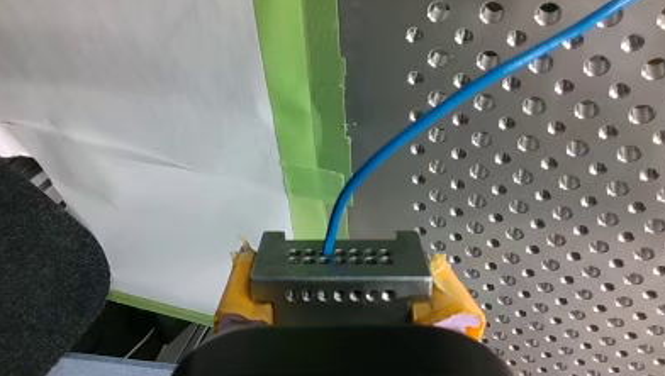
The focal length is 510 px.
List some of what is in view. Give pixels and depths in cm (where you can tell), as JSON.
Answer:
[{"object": "blue cable", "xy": [445, 110]}, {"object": "perforated table", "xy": [582, 237], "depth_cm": 25.8}]

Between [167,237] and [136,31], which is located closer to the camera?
[136,31]

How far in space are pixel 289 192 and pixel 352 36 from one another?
4.66 inches

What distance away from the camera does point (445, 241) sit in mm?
296

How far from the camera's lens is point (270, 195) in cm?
32.8

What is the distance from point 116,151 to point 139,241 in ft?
0.343

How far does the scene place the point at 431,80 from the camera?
0.228m

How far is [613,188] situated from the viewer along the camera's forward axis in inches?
9.27

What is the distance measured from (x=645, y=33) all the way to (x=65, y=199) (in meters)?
0.459

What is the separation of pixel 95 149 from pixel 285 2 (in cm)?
23.2

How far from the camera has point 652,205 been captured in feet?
0.760

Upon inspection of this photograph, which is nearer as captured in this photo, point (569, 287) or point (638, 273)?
point (638, 273)

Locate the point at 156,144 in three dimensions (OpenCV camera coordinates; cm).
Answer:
(-11.9, -2.9, 34.7)

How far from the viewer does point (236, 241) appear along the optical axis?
1.252 feet

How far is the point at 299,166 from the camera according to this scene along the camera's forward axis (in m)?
0.297

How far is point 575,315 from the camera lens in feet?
0.996

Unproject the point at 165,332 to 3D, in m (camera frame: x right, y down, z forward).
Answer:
(-0.320, 0.278, 0.973)

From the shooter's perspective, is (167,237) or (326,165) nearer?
(326,165)
